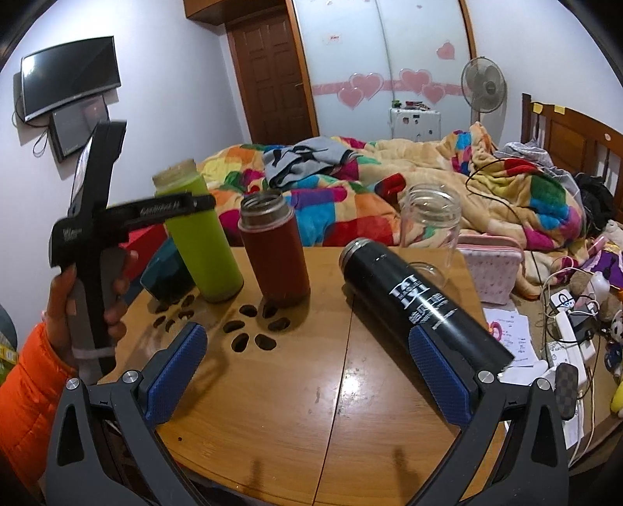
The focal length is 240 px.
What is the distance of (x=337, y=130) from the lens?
1960mm

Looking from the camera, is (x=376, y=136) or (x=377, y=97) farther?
(x=376, y=136)

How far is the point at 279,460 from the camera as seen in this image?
14.3 cm

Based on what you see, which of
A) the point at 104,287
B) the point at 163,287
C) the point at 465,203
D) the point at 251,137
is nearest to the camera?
the point at 104,287

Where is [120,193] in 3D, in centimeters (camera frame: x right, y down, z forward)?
(-117.0, -41.1, 114.4)

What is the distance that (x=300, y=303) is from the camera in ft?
0.933

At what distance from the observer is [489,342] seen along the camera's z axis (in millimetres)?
132

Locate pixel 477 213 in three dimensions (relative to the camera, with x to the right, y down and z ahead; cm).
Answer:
(43.7, -11.4, 49.3)

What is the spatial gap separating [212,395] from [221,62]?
3157mm

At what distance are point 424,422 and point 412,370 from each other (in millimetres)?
54

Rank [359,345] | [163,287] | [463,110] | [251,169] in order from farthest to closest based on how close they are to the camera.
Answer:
[463,110], [251,169], [163,287], [359,345]

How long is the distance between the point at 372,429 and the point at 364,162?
75.6 cm

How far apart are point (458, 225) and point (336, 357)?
17.9 centimetres

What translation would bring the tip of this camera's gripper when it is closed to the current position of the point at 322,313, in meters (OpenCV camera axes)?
(0.017, 0.025, 0.138)

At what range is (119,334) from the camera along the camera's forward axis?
15.1 centimetres

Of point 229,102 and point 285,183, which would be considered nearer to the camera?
point 285,183

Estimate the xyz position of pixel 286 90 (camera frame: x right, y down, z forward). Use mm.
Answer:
(-228, -1918, 2250)

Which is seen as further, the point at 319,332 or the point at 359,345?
the point at 319,332

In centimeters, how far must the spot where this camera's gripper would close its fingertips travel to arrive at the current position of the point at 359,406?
11.0

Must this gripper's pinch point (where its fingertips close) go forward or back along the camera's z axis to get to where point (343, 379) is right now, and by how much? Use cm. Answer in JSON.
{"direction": "forward", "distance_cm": 6.9}

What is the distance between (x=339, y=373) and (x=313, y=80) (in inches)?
87.81

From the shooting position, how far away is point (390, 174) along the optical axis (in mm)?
684

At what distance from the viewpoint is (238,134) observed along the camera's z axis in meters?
2.570

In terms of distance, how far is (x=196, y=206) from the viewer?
0.220 meters

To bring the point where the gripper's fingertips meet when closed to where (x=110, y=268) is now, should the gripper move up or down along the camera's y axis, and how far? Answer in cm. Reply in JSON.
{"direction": "up", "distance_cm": 2.8}

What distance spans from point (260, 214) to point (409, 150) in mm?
919

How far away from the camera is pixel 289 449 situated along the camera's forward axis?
0.493ft
